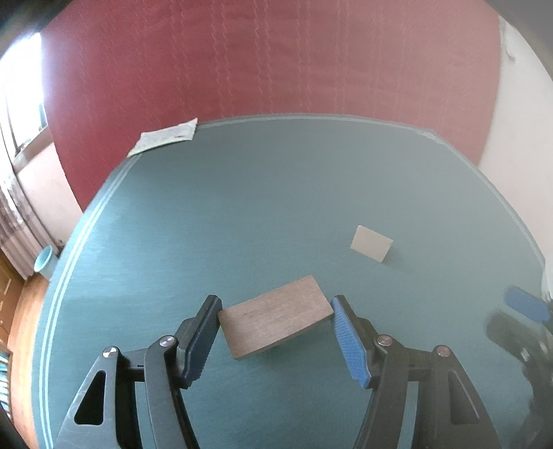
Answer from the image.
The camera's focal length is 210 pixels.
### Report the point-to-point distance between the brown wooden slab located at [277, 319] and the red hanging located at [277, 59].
51.4 centimetres

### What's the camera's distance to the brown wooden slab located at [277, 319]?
10.7 centimetres

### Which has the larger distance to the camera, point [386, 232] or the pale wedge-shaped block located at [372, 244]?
point [386, 232]

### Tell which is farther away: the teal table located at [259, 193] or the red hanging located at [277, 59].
the red hanging

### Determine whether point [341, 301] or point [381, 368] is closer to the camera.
point [381, 368]

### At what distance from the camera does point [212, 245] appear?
19.6 centimetres

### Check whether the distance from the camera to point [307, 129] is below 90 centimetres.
yes

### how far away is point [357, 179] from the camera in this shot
26.9 centimetres

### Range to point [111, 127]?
41.5 centimetres

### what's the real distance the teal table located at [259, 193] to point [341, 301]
17.5 centimetres

